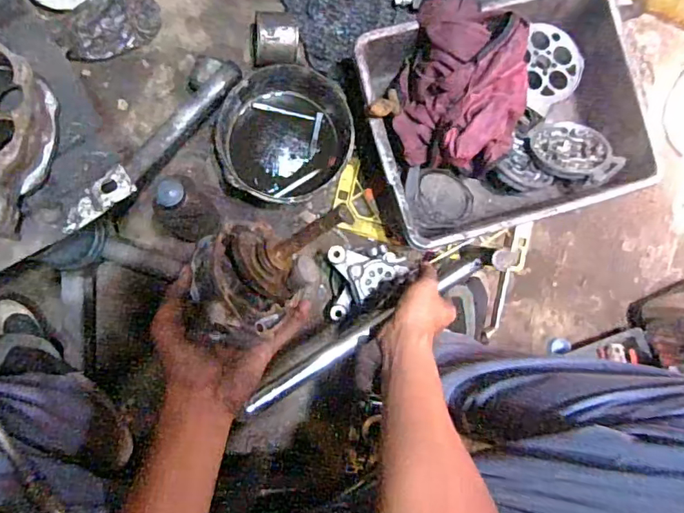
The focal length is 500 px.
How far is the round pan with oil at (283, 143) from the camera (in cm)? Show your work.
Edges: (283, 64), (283, 206)
Physical size ≈ 21.0 cm
Size in pixels = 206 - 64 = 142 px
Distance from the camera = focal length * physical size / size in pixels = 500 * 21.0 / 142 = 73.9 cm
